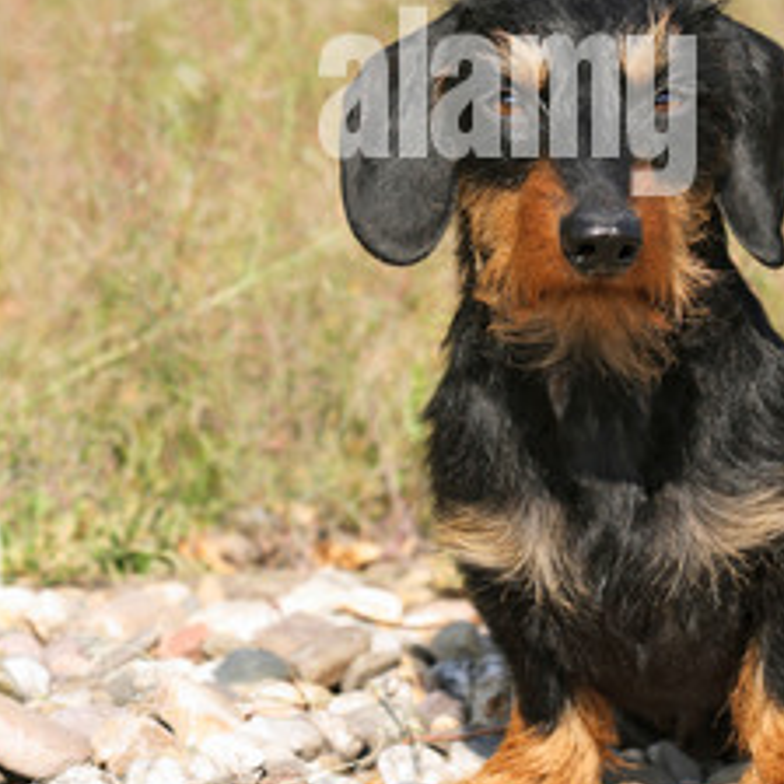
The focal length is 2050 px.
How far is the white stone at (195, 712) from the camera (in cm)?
365.6
